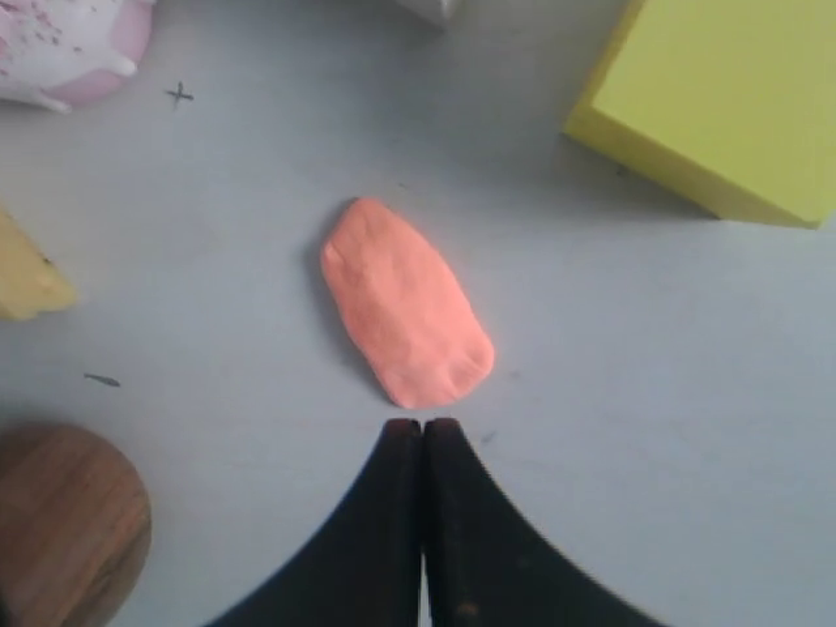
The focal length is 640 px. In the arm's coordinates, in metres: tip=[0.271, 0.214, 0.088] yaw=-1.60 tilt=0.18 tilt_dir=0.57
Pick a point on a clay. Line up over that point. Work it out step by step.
Clay: at (401, 301)
Spot straight below the gripper: (446, 331)
Offset right in the image: about -0.015 m
Offset up in the image: about 0.010 m
Image right, in the arm's axes = (cos(yaw), sin(yaw)) = (cos(-1.60), sin(-1.60)) = (-0.029, -1.000)
Image up, in the arm's axes = (-sin(yaw), cos(yaw)) = (1.000, -0.029)
Move = offset right * image right + offset up * image up = -0.015 * (-0.029, -1.000) + 0.010 * (1.000, -0.029) = (0.010, 0.015) m
New position = tip + move = (0.271, 0.214) + (0.010, 0.015) = (0.281, 0.229) m
Distance to move = sqrt(0.010^2 + 0.015^2) = 0.018 m
Lined up before moving (within 0.02 m)? 0.018 < 0.02, so yes
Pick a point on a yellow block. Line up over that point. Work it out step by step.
Yellow block: at (709, 97)
Spot straight below the gripper: (446, 331)
Offset right in the image: about 0.062 m
Offset up in the image: about 0.072 m
Image right, in the arm's axes = (cos(yaw), sin(yaw)) = (cos(-1.60), sin(-1.60)) = (-0.029, -1.000)
Image up, in the arm's axes = (-sin(yaw), cos(yaw)) = (1.000, -0.029)
Move = offset right * image right + offset up * image up = 0.062 * (-0.029, -1.000) + 0.072 * (1.000, -0.029) = (0.070, -0.064) m
New position = tip + move = (0.271, 0.214) + (0.070, -0.064) = (0.341, 0.150) m
Distance to move = sqrt(0.070^2 + (-0.064)^2) = 0.095 m
Lined up before moving (within 0.02 m)? 0.095 >= 0.02, so no
